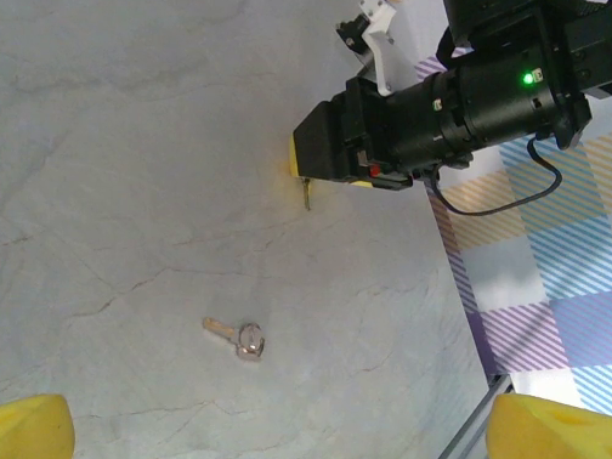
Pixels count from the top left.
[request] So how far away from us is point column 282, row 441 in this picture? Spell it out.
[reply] thirty-two centimetres
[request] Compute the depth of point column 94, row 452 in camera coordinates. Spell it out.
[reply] twenty-three centimetres
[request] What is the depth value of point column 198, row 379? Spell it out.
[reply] twenty-eight centimetres
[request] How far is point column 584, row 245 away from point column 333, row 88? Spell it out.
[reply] thirty-six centimetres
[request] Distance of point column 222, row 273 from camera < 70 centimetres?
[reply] yes
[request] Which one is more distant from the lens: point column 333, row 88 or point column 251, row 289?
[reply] point column 333, row 88
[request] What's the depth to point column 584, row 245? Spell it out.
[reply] fifty-eight centimetres
